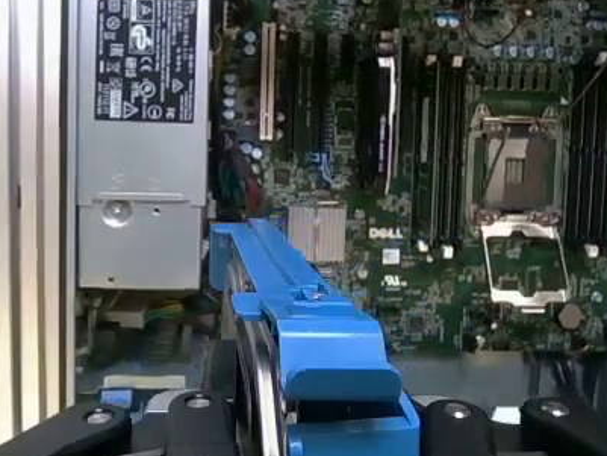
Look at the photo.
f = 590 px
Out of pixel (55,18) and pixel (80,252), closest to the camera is pixel (80,252).
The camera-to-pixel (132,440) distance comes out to 10.2cm.
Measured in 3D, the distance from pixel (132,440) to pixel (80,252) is 21.3cm.
